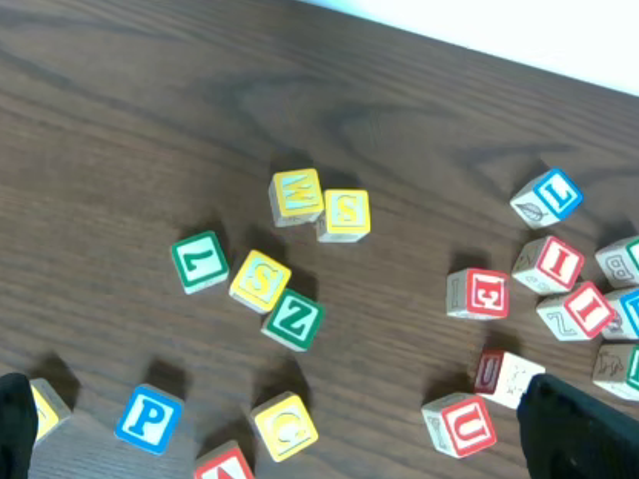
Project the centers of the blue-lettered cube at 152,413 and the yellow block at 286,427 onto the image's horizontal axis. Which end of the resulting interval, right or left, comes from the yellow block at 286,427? Right
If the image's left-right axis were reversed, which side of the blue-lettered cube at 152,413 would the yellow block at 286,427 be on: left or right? Left
